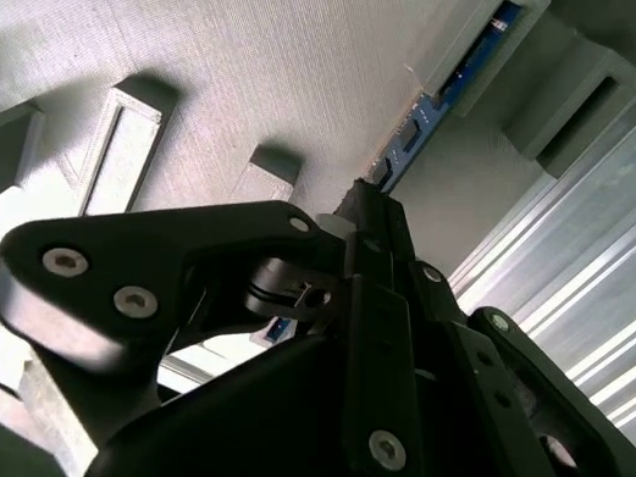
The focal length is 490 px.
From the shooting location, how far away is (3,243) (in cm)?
7.5

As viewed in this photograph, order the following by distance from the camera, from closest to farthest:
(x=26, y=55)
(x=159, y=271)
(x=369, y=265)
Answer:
(x=159, y=271) → (x=369, y=265) → (x=26, y=55)

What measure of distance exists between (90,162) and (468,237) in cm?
13.7

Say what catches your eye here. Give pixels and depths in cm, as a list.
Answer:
- grey holder tray [127, 145]: 16.2 cm

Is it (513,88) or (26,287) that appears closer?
(26,287)

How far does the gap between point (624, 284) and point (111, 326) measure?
200mm

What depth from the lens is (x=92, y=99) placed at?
0.16m

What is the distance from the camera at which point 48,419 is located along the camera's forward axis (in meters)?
0.07

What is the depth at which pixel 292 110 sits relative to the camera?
0.16m

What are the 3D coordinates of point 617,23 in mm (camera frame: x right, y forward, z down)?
(90, 142, -65)

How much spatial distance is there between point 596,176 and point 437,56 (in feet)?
0.28

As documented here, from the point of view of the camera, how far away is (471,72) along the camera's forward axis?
12.8 centimetres

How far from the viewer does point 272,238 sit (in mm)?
105

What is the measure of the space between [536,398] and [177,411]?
7.6 cm

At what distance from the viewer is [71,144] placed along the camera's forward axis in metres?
0.17

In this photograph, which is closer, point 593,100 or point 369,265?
point 369,265

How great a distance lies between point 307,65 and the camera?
6.07 inches

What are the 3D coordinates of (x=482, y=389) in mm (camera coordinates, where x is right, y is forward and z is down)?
(29, 83, 26)
